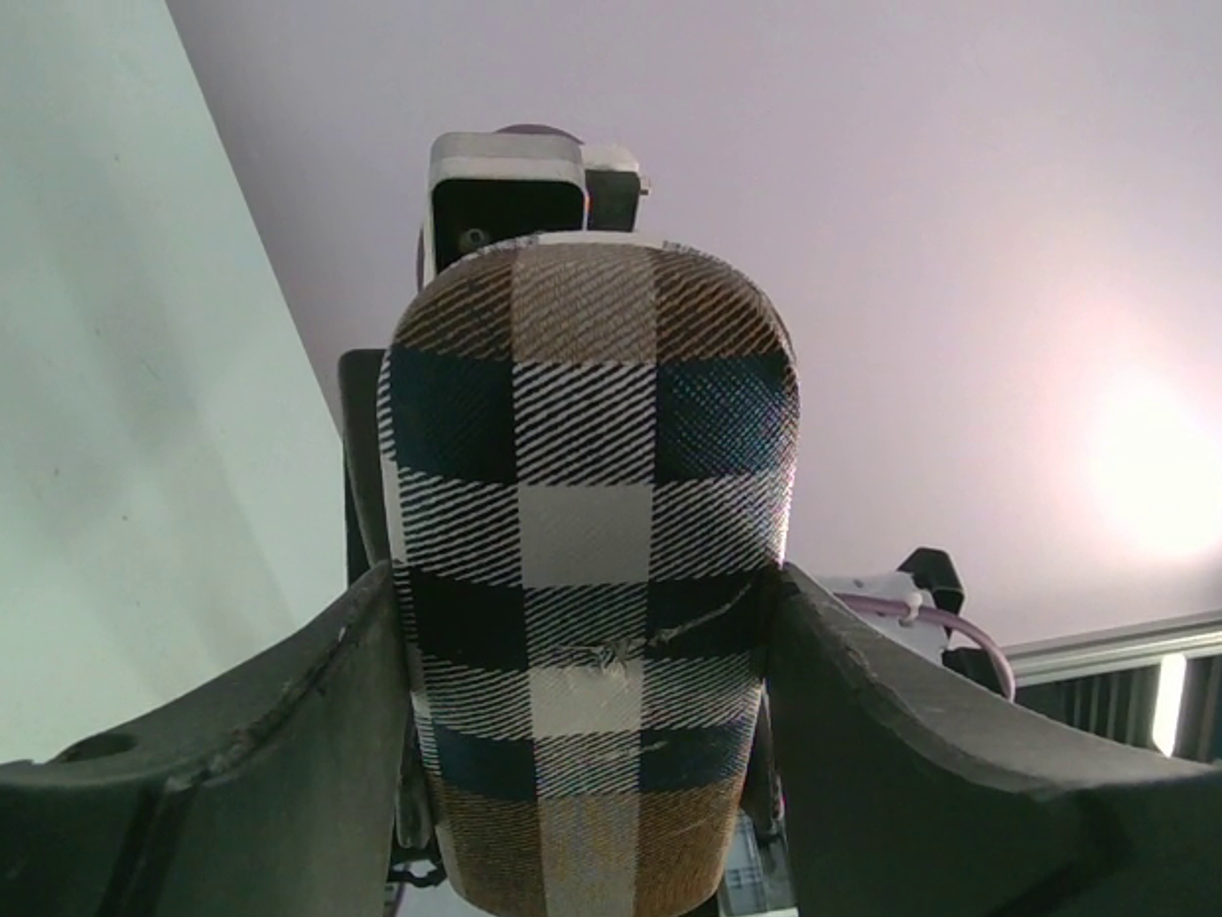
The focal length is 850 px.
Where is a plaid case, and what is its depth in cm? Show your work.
Location: (590, 594)
Edge pixels: (395, 581), (773, 581)
Size in the image = 773 − 395 = 378 px
Actual size ≈ 5.8 cm
Distance = focal length × actual size / size in the image = 850 × 5.8 / 378 = 13.0 cm
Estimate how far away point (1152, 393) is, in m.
0.771
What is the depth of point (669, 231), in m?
0.694
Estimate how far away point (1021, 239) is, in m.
0.703
